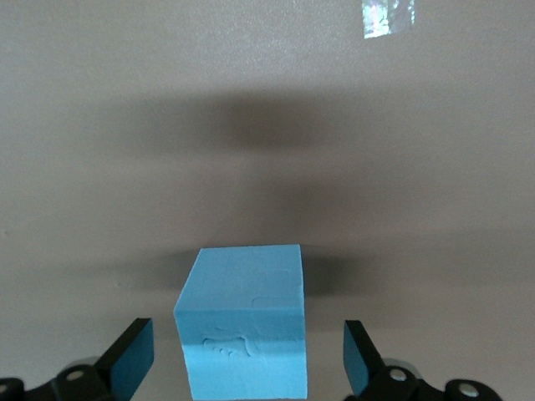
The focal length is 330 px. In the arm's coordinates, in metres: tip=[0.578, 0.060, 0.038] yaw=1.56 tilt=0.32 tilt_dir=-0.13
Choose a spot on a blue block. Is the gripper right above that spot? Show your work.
Blue block: pixel (242, 330)
Where the gripper would land: (249, 326)
Gap right in the image ~ 0.000 m
Gap up in the image ~ 0.016 m
Image right, in the arm's axes = (cos(yaw), sin(yaw)) = (cos(1.56), sin(1.56)) = (0.011, 1.000)
Image up, in the arm's axes = (-sin(yaw), cos(yaw)) = (-1.000, 0.011)
Move = gap right * image right + gap up * image up = 0.000 * (0.011, 1.000) + 0.016 * (-1.000, 0.011) = (-0.016, 0.000) m
New position = tip + move = (0.578, 0.060) + (-0.016, 0.000) = (0.562, 0.060) m
Length of the move = sqrt((-0.016)**2 + 0.000**2) = 0.016 m
Lined up (within 0.02 m)? 0.016 < 0.02, so yes
